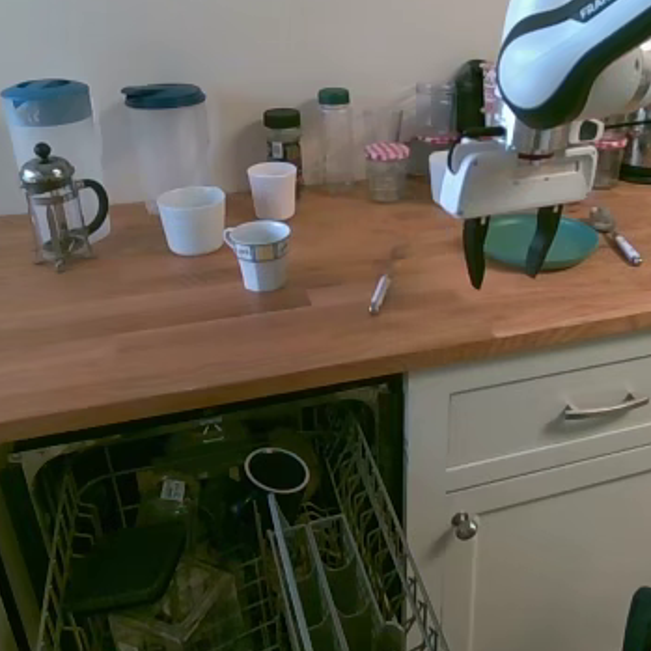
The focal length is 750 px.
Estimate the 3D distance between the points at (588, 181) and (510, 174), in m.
0.12
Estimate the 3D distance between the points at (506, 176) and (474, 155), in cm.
5.5
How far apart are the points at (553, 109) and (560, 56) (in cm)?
4.5
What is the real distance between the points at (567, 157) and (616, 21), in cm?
26.4
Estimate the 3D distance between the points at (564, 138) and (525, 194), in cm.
7.6
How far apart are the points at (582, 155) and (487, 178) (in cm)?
12.9
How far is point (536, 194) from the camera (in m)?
0.84
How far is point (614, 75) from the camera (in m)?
0.66
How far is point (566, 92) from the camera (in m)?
0.63
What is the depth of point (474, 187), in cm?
79.7
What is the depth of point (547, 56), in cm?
63.0
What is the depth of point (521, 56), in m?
0.65
